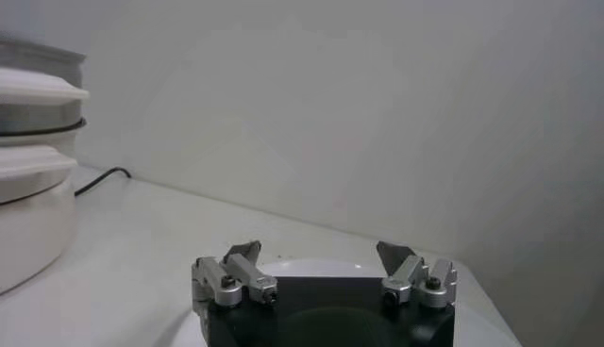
### Camera distance of the spot at 438,28? A rough figure will do.
19 in

### quick q: the spot at 493,139 farther from cam than the spot at 137,276? Yes or no?
yes

### I'd like to know the distance between the spot at 152,323 and the spot at 137,276. A rough figure will do.
3 in

### Of the two, the spot at 152,323 and the spot at 479,140, which is closest to the camera?
the spot at 152,323

### How far away from the viewer does the spot at 129,163 sit? A rough figure will do.
25 in

